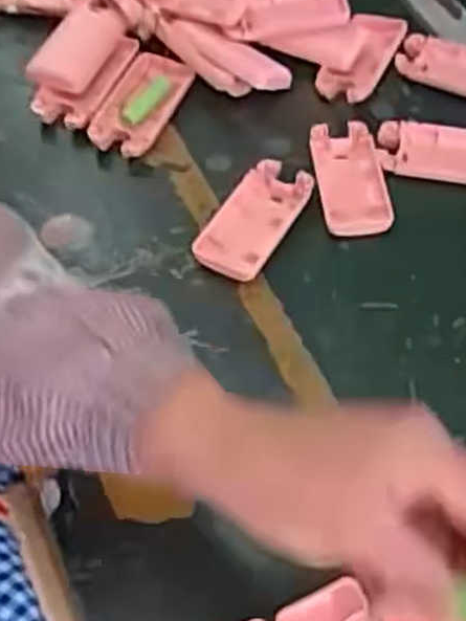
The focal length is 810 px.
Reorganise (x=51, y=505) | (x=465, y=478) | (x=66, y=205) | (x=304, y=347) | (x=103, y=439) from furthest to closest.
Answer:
(x=66, y=205) → (x=304, y=347) → (x=51, y=505) → (x=103, y=439) → (x=465, y=478)

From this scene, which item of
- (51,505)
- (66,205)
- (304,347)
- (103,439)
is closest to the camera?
(103,439)

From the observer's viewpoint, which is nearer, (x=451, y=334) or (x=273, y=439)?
(x=273, y=439)

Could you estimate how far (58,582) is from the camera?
1.391 feet

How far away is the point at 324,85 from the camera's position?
62.0cm

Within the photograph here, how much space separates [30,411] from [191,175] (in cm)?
29.0

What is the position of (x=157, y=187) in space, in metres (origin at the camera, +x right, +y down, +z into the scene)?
(-0.050, -0.085, 0.579)

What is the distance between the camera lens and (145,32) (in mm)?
641

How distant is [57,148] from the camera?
60.4 centimetres

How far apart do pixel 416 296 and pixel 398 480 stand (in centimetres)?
24.4

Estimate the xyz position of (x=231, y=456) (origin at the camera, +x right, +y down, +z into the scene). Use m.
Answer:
(0.000, 0.053, 0.299)

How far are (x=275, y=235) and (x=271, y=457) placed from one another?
26.6 centimetres

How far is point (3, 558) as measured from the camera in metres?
0.39

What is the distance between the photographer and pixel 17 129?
2.010 feet

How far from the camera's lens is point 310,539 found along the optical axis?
0.955ft

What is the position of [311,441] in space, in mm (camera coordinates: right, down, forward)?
(29, 47, 292)

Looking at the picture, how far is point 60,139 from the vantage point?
605 millimetres

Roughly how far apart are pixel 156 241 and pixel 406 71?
25.3 cm

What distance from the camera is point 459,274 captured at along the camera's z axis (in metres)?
0.52

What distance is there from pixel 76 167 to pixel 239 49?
0.15 meters

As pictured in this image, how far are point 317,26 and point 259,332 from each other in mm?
260

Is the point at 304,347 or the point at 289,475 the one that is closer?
the point at 289,475
